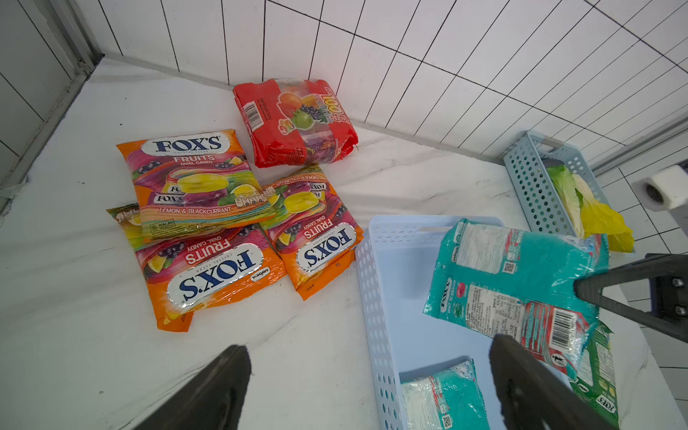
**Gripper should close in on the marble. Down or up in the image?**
down

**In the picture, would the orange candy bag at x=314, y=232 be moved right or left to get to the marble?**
left

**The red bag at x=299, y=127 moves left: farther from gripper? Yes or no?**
yes

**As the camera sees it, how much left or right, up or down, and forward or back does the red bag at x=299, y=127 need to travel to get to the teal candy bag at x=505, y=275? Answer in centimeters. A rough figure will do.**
right by 25 cm, down by 19 cm, back by 10 cm

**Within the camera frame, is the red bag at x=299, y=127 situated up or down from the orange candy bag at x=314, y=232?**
up

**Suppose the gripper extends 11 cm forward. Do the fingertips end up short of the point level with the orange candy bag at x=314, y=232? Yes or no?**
yes

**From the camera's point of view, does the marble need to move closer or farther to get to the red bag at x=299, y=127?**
farther

